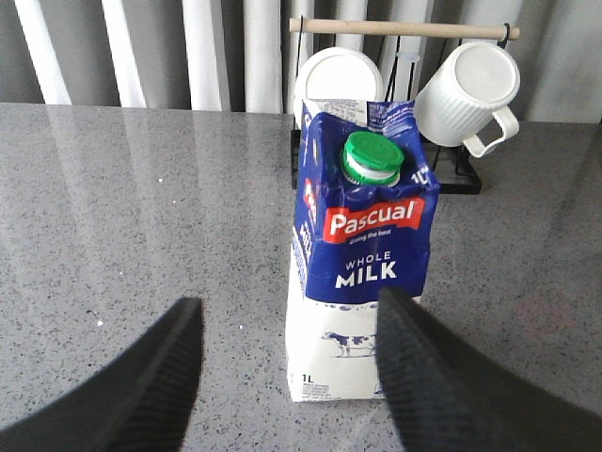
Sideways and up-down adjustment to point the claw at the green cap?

Right: 3.6 cm / up: 1.5 cm

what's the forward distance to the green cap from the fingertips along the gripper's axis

11.7 cm

